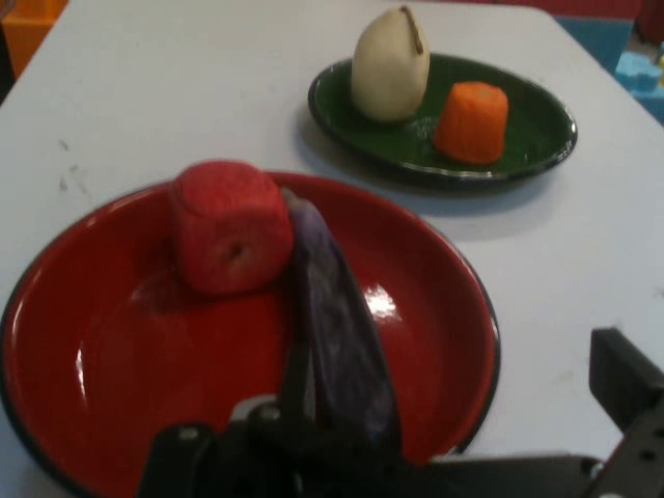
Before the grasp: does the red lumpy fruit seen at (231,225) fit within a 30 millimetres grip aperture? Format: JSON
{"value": false}
